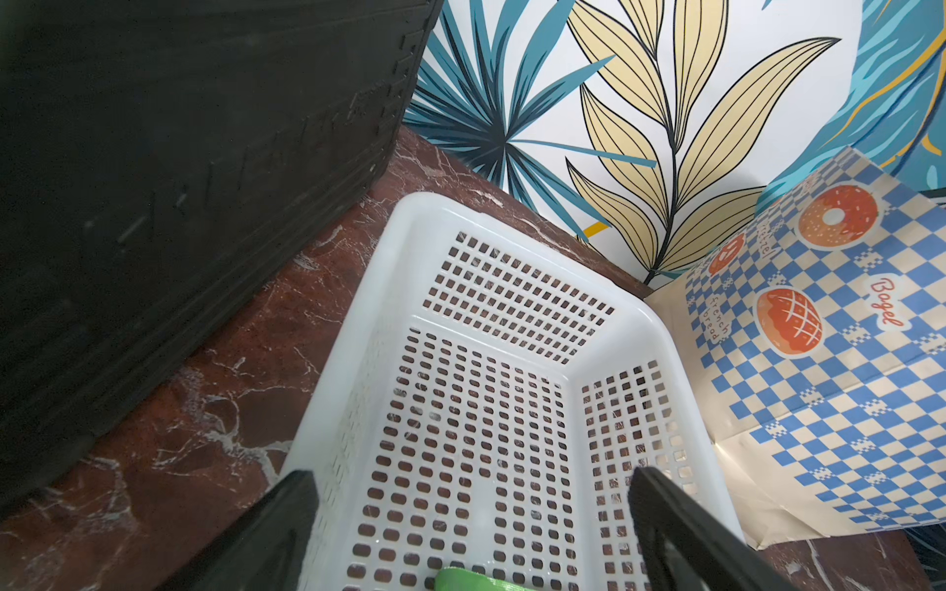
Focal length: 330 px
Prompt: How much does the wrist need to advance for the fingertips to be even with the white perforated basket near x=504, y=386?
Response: 17.7 centimeters.

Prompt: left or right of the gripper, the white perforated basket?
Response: Right.

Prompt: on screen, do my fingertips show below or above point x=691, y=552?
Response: Above.

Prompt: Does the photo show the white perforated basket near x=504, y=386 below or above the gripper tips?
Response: Above.

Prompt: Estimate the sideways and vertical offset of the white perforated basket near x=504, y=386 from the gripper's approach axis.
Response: 3.0 centimeters to the right / 12.4 centimeters down.

